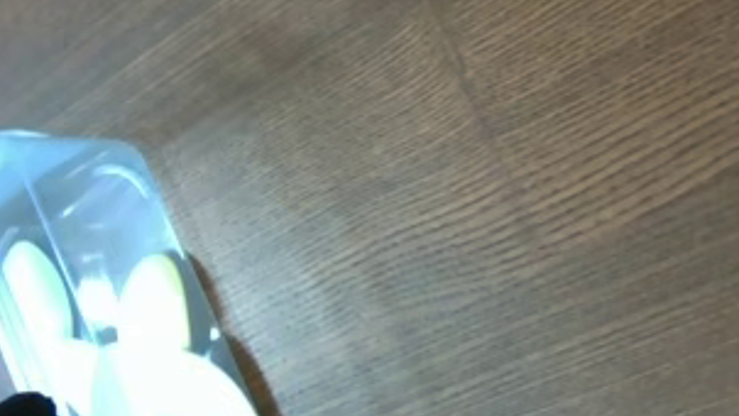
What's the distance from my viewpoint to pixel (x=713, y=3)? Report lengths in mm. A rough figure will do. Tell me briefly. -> 233 mm from the camera.
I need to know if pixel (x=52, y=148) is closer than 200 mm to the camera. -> no
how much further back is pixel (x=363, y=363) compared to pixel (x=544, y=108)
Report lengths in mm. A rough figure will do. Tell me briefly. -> 41 mm more distance.
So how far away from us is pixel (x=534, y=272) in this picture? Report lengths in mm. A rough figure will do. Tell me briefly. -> Somewhere near 268 mm.
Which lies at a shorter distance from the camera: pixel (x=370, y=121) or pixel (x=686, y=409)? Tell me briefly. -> Pixel (x=686, y=409).
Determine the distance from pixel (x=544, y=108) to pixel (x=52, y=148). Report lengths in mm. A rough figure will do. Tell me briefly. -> Best guess: 215 mm.
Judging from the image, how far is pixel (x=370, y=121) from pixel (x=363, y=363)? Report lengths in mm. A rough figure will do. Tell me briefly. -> About 90 mm.
